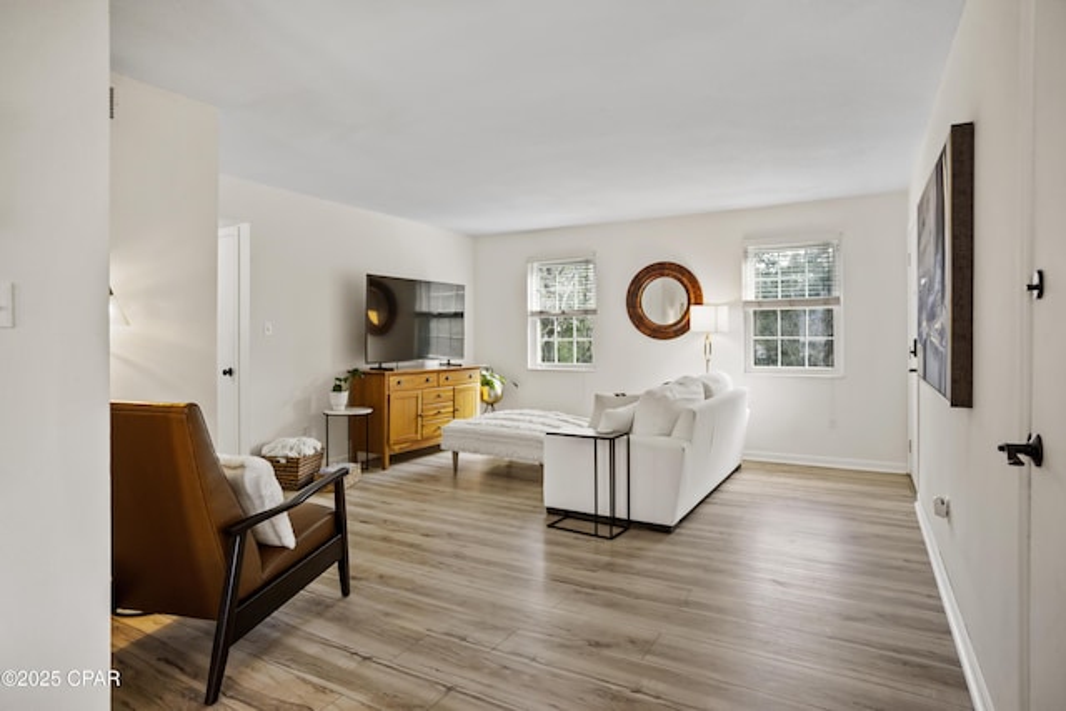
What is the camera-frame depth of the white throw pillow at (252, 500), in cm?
219.7
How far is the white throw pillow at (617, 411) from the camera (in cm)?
432.8
